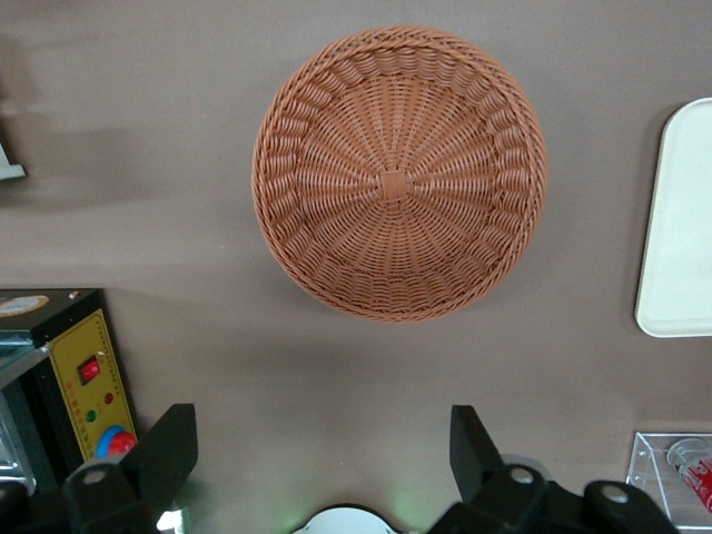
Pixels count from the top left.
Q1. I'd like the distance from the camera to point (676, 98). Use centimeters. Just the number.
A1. 43.4

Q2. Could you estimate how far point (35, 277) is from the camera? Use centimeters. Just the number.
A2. 56.3

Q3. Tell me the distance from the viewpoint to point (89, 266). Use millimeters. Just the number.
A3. 551

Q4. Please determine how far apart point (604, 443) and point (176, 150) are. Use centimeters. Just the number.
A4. 66.3

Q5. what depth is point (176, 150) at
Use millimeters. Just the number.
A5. 492

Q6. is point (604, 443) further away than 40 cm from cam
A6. yes

